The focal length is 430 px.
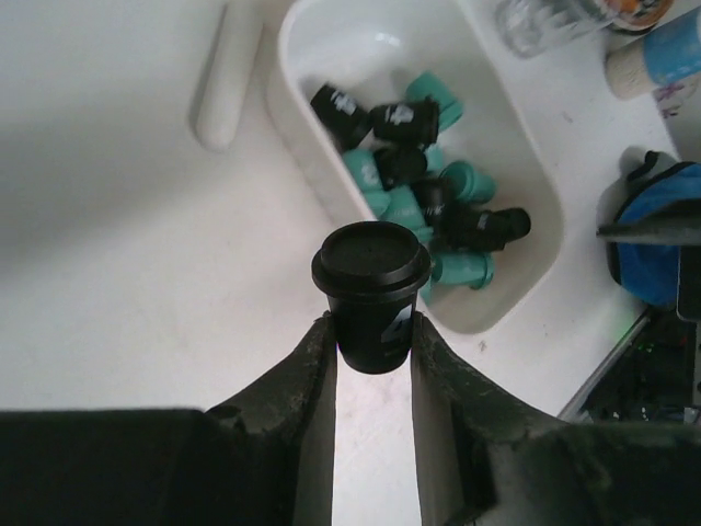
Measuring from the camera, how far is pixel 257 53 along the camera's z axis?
0.292 metres

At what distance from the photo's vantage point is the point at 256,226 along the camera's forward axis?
289mm

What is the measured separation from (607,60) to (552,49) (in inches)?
3.59

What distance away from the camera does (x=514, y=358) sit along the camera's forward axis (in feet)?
1.270

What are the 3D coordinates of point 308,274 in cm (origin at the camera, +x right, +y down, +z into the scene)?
(-3.1, 0.7, 30.3)

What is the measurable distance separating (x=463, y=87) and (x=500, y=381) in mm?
250

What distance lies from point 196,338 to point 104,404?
0.061m

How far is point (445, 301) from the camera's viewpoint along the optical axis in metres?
0.348

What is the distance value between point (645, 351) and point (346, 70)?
0.415 meters

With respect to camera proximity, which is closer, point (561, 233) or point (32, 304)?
point (32, 304)

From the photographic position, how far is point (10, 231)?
0.748 ft

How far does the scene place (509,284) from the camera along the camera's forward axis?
0.330 meters

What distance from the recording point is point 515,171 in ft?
1.127

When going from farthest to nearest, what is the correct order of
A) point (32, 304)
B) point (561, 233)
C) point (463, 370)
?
point (561, 233) > point (32, 304) > point (463, 370)

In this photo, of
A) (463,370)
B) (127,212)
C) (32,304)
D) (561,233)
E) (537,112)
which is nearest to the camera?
(463,370)

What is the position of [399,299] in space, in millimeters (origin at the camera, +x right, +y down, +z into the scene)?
(14, 10, 123)

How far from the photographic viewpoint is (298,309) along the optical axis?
299 millimetres

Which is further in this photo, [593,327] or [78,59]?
[593,327]

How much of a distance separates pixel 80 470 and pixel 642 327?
566mm

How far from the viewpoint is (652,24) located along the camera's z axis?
44.8 cm

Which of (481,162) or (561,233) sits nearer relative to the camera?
(561,233)

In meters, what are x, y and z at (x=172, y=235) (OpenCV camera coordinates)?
(-0.111, -0.018, 0.265)

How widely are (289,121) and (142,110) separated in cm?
9.0
